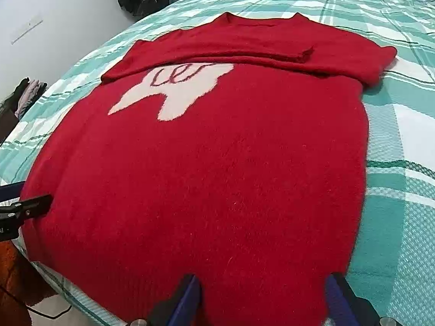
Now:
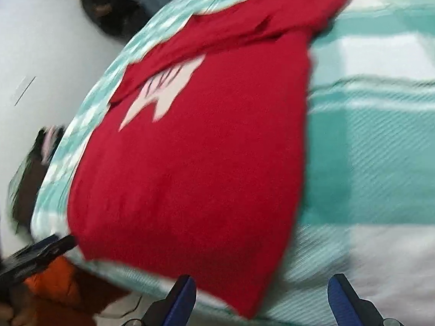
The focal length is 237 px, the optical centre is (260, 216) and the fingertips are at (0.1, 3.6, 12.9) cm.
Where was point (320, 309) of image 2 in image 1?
out of view
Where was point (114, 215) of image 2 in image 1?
[81, 228]
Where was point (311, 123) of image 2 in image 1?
[367, 205]
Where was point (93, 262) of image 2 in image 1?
[39, 264]
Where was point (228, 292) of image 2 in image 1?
out of view
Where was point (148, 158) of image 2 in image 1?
[142, 168]
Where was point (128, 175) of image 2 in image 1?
[111, 180]
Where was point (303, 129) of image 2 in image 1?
[361, 211]
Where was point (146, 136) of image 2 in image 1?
[144, 135]
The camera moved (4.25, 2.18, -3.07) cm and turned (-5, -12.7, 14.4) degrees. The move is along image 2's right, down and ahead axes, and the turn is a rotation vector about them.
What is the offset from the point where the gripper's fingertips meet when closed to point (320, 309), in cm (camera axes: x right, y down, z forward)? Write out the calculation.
In image 1: out of view, so can't triangulate
Depth by eye ≈ 12.4 cm
Right of the camera ≈ 3.4 cm
Down from the camera ≈ 5.3 cm
Offset = (right, down, depth) − fingertips = (3.4, 5.3, 12.4) − (0.1, 3.6, 12.9) = (3.3, 1.7, -0.5) cm
Is that point where the fingertips would close? maybe
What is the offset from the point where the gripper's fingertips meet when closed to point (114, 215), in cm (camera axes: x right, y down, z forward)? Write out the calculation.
In image 1: (81, 228)
Lens distortion: too large to triangulate
Depth by eye ≈ 18.9 cm
Right of the camera ≈ -13.4 cm
Down from the camera ≈ -0.1 cm
Offset = (right, down, depth) − fingertips = (-13.4, -0.1, 18.9) − (0.1, 3.6, 12.9) = (-13.5, -3.7, 6.0) cm
Is that point where the fingertips would close? no
